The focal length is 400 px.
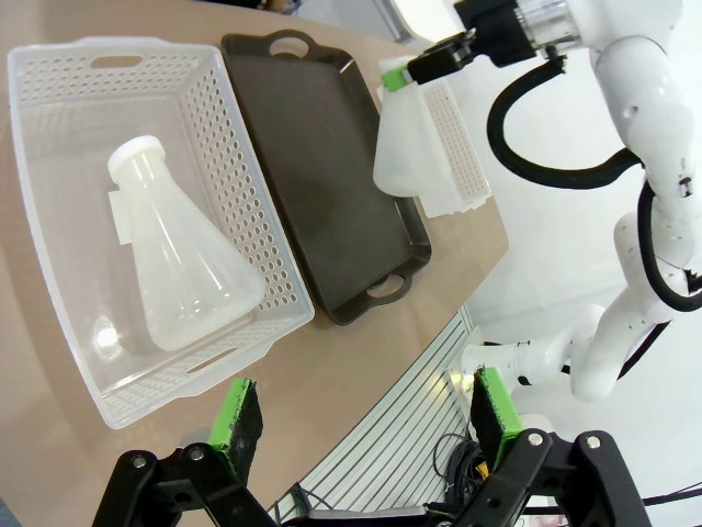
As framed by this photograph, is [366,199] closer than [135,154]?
No

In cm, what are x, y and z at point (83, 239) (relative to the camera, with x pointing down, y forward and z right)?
(-2.5, 28.3, -22.6)

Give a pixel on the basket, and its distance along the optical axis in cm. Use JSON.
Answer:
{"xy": [66, 55], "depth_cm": 22.4}

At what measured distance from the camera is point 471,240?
86.8 cm

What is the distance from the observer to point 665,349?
1.164 m

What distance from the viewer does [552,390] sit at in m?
1.505

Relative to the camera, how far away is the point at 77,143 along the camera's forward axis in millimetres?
286

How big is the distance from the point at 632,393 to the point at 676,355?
0.250 metres

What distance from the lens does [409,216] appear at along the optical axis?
0.653m

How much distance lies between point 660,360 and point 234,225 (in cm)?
159.2

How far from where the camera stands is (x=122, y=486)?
79 mm

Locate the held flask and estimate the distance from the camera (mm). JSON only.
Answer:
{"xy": [399, 153], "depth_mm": 464}

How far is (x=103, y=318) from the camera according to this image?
28.5 centimetres

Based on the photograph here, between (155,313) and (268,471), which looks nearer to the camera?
(155,313)

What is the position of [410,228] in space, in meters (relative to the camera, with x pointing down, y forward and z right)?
(-0.067, 0.657, 0.100)

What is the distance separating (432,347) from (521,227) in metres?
0.887

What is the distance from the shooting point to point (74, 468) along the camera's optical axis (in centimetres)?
23.2

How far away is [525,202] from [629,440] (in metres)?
1.149

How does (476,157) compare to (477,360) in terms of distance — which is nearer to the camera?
(476,157)
